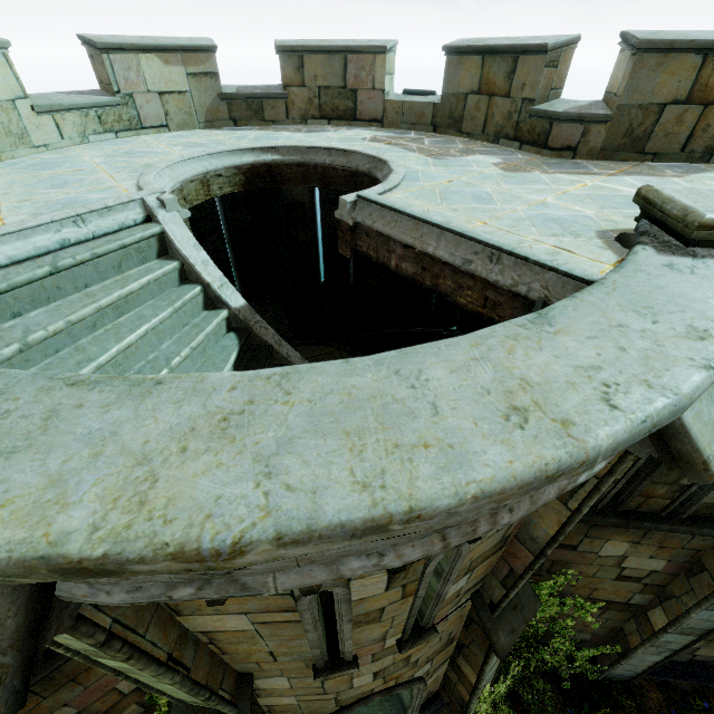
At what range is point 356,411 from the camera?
1.51m

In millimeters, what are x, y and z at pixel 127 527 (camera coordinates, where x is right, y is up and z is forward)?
(-729, -541, 1136)

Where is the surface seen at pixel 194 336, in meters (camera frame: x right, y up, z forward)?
(-1.73, 0.22, 3.81)

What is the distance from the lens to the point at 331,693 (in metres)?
5.00

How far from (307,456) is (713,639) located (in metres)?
12.0

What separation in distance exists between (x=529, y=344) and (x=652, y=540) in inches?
267

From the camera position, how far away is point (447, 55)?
681cm

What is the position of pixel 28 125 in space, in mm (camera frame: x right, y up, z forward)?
(-5306, 3739, 5766)

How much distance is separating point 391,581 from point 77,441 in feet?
7.97

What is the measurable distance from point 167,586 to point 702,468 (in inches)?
115

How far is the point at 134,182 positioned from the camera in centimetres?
464

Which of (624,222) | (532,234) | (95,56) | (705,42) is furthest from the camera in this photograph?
(95,56)

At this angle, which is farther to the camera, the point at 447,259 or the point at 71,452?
the point at 447,259

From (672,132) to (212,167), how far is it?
7.17m

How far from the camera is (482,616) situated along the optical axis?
4.87m

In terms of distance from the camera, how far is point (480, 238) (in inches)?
120

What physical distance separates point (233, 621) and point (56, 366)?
2.57 m

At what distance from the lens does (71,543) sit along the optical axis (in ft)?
3.60

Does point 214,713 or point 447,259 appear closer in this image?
point 447,259

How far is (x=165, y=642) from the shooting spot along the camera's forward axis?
2.67 m

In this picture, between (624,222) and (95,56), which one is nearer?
(624,222)

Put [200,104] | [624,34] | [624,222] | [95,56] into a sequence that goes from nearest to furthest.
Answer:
[624,222]
[624,34]
[95,56]
[200,104]

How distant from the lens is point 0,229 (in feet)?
10.2
